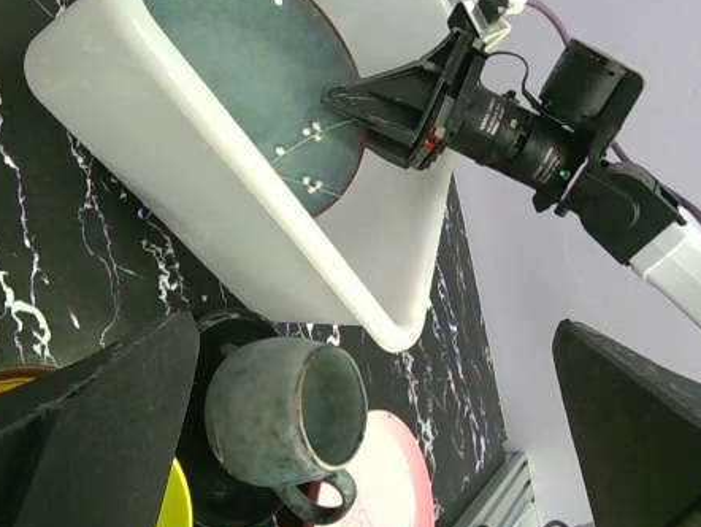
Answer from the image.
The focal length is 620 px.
- Swinging the camera left or right: which one points it more away from the round black saucer near (227, 502)?
A) right B) left
- A)
- Would the round black saucer near (227, 502) get closer to the centre if the camera's view shifted left?
A) no B) yes
- B)
